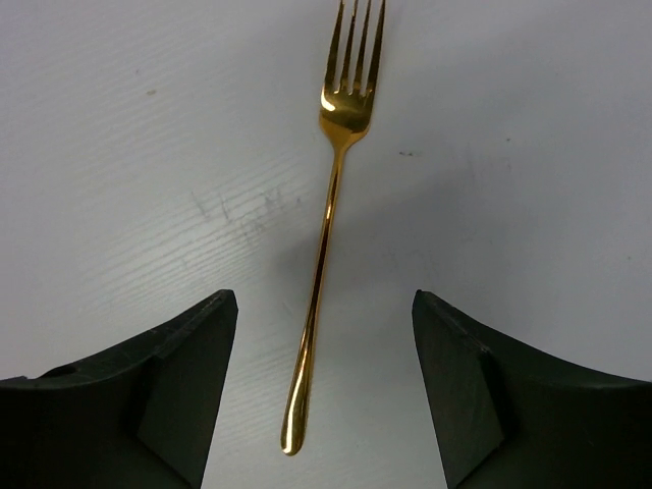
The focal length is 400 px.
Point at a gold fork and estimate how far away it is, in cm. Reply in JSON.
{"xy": [347, 104], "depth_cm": 18.1}
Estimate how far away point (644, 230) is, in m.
0.19
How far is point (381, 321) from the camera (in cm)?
19.3
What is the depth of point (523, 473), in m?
0.07
